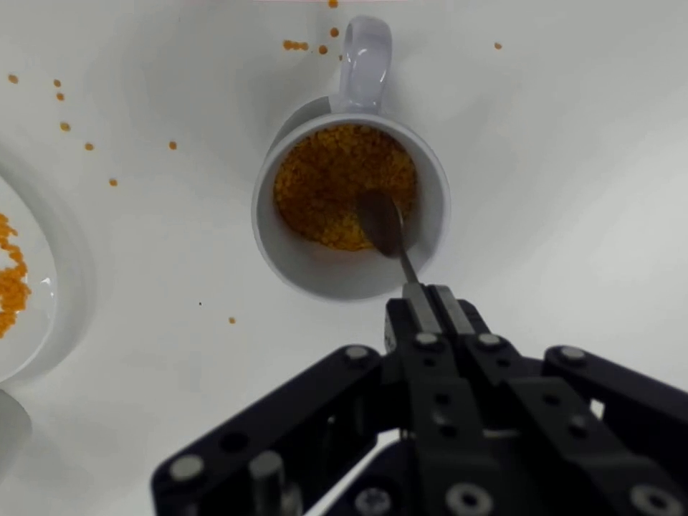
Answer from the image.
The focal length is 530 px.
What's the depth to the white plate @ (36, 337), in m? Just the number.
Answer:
0.342
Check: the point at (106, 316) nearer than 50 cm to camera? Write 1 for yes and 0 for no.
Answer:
1
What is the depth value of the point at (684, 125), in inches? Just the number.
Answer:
12.7
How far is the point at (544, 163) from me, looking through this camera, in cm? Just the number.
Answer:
32.5
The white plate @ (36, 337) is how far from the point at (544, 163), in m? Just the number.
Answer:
0.344
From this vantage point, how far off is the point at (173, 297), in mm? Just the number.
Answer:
345
